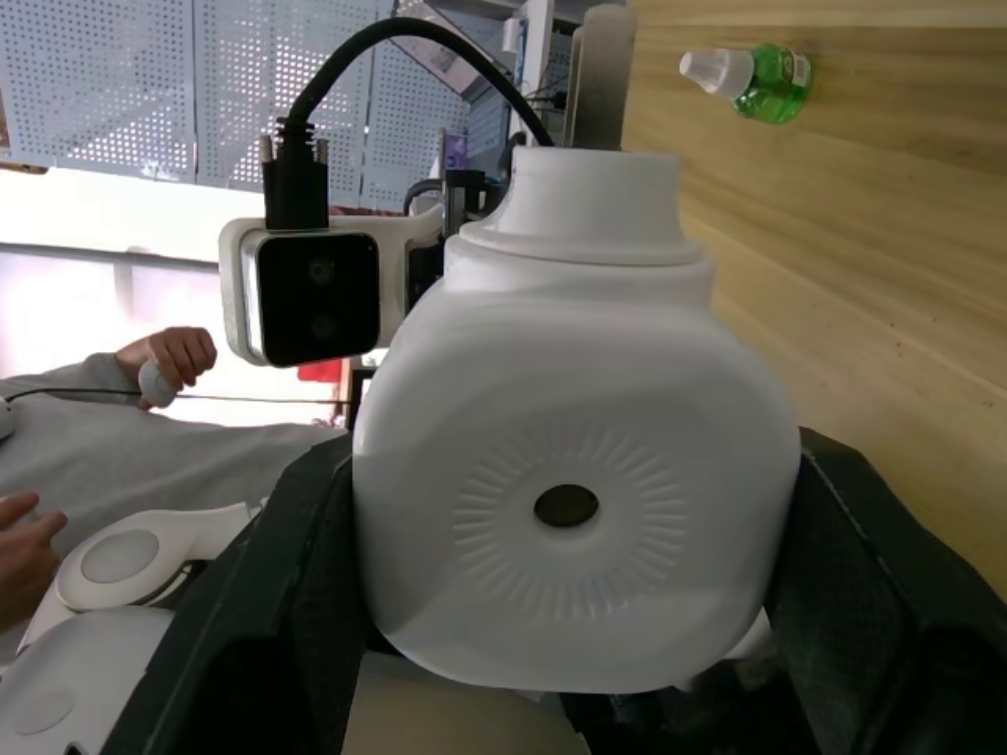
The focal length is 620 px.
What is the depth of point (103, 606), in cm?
29.4
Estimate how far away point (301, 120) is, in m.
0.186
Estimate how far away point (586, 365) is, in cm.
7.0
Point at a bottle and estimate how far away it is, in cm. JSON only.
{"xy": [767, 79], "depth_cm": 36.6}
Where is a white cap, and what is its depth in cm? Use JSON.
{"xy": [721, 71], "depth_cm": 36.3}
